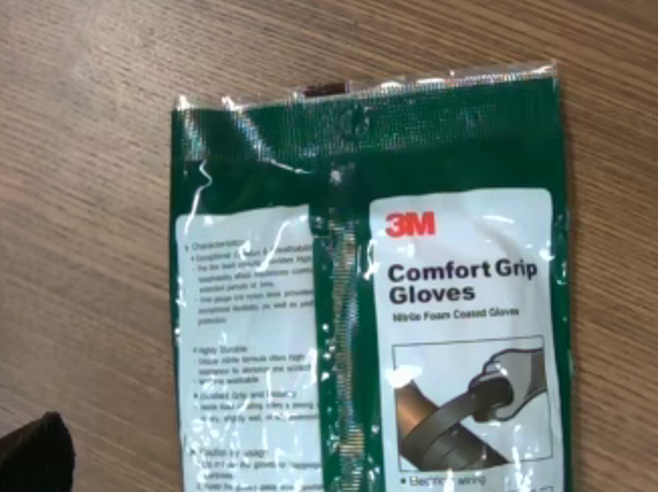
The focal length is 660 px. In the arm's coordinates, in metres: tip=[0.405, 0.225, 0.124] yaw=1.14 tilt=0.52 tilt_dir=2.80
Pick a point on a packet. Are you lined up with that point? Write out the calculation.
Packet: at (374, 355)
Spot straight below the gripper: (407, 355)
Gap right in the picture ≈ -0.011 m
Gap up in the picture ≈ -0.001 m
Picture right, in the arm's axes = (cos(yaw), sin(yaw)) = (cos(1.14), sin(1.14)) = (0.418, 0.909)
Picture up, in the arm's axes = (-sin(yaw), cos(yaw)) = (-0.909, 0.418)
Move = gap right * picture right + gap up * picture up = -0.011 * (0.418, 0.909) + (-0.001) * (-0.909, 0.418) = (-0.004, -0.010) m
Goal = tip + move = (0.405, 0.225) + (-0.004, -0.010) = (0.401, 0.215) m
Length of the move = sqrt((-0.004)^2 + (-0.010)^2) = 0.011 m
Lined up (within 0.02 m)? 0.011 < 0.02, so yes
